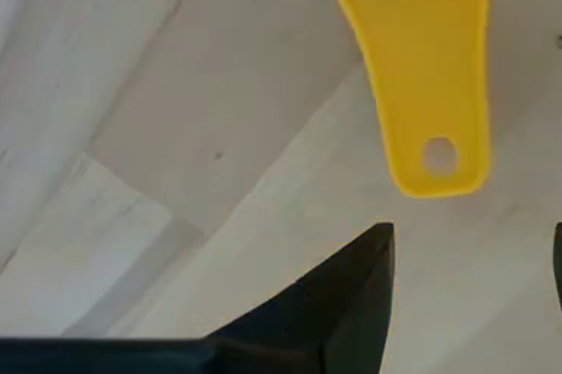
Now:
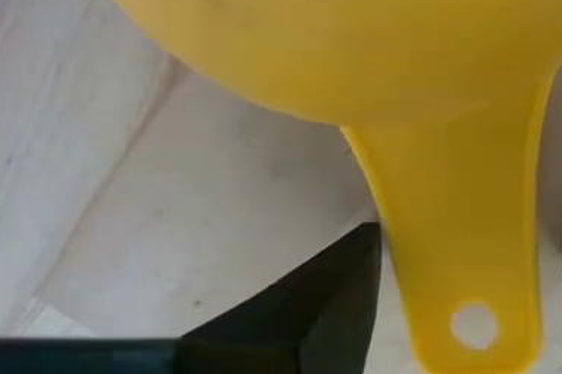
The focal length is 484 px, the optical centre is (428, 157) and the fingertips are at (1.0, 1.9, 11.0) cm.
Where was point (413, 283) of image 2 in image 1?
[390, 114]
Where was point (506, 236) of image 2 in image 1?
[461, 80]
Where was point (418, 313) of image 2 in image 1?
[394, 139]
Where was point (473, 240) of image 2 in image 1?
[434, 85]
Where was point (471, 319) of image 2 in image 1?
[435, 148]
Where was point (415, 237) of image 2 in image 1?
[390, 77]
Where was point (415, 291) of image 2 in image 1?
[391, 119]
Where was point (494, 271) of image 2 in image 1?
[451, 110]
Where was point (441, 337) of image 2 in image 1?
[413, 161]
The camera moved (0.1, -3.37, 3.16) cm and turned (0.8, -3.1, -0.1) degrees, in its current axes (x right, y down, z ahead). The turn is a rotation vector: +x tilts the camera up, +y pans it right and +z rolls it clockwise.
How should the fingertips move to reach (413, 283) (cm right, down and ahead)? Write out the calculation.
Same point in image 1: (390, 114)
Lens distortion: small
With the camera's turn undone = (390, 114) rotated by (-0.8, 3.1, 0.1) degrees = (416, 121)
Disparity in y = 121 - 283 = -162 px
Pixels from centre = 121 - 157 = -36 px
Depth = (focal length * move down - pixels from centre * move ahead) / disparity = (484 * (-3.37) - (-36) * 3.16) / (-162) = (-1631.08 - (-113.76)) / (-162) = -1517.32 / (-162) = 9.4 cm
Right of the camera = (x - centre x) * depth / focal length = (413 - 428) * 9.4 / 484 = -0.3 cm
Down from the camera = (y - centre y) * depth / focal length = (283 - 157) * 9.4 / 484 = 2.4 cm
From the fingertips = (right, down, depth) - fingertips = (-0.3, 2.4, 9.4) - (1.0, 1.9, 11.0) = (-1.3, 0.5, -1.6) cm
Between the fingers? yes
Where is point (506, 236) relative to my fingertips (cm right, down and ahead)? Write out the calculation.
Same point in image 1: (461, 80)
Lens distortion: small
With the camera's turn undone = (461, 80) rotated by (-0.8, 3.1, 0.1) degrees = (487, 87)
Disparity in y = 87 - 236 = -149 px
Pixels from centre = 87 - 157 = -70 px
Depth = (focal length * move down - pixels from centre * move ahead) / disparity = (484 * (-3.37) - (-70) * 3.16) / (-149) = (-1631.08 - (-221.2)) / (-149) = -1409.88 / (-149) = 9.5 cm
Right of the camera = (x - centre x) * depth / focal length = (506 - 428) * 9.5 / 484 = 1.5 cm
Down from the camera = (y - centre y) * depth / focal length = (236 - 157) * 9.5 / 484 = 1.6 cm
From the fingertips = (right, down, depth) - fingertips = (1.5, 1.6, 9.5) - (1.0, 1.9, 11.0) = (0.5, -0.3, -1.5) cm
Between the fingers? yes
